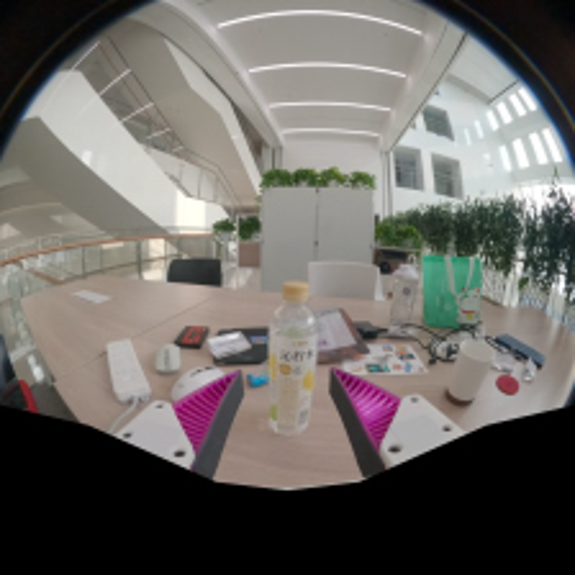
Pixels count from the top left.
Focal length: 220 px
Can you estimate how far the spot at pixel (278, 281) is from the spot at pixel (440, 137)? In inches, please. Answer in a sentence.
Measured in 3D, the distance from the spot at pixel (440, 137) to the spot at pixel (278, 281) is 354.0 in.
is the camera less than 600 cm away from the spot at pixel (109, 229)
Yes
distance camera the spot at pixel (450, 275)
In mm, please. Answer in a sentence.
From the viewpoint of this photo, the spot at pixel (450, 275) is 608 mm away.
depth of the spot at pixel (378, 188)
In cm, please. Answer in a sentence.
The distance between the lens and the spot at pixel (378, 188) is 746.0 cm.
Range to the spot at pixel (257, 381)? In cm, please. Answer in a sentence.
Measured from the camera, the spot at pixel (257, 381) is 40.2 cm away.
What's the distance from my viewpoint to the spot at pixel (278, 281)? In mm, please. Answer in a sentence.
The range from the camera to the spot at pixel (278, 281) is 3323 mm.
